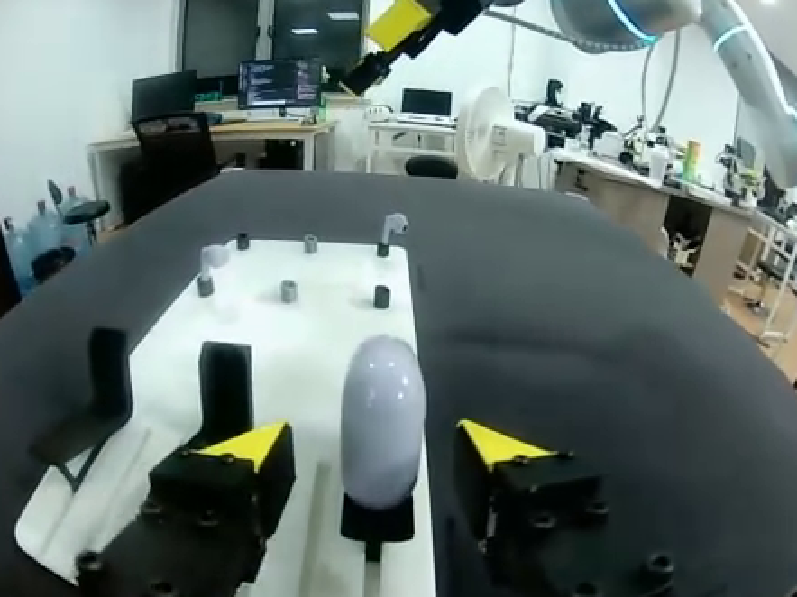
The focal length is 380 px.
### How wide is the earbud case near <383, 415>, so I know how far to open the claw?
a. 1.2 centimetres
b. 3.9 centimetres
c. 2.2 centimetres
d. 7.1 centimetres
c

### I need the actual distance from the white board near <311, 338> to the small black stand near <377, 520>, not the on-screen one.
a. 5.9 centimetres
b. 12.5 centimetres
b

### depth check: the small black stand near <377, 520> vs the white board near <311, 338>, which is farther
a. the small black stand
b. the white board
b

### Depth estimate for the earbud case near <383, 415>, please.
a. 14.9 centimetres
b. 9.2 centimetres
b

